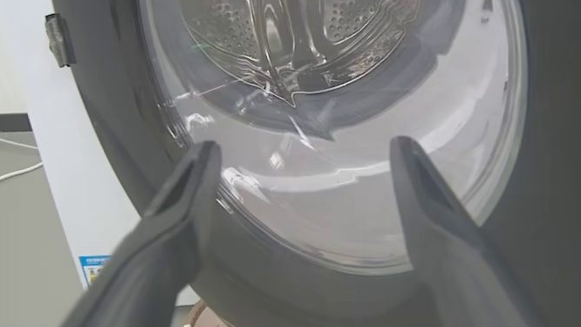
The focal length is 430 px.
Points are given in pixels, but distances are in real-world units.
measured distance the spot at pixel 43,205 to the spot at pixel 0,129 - 35.7 cm
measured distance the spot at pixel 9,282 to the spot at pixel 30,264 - 4.0 cm
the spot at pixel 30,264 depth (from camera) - 76.6 cm
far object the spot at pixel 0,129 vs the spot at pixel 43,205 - the spot at pixel 0,129
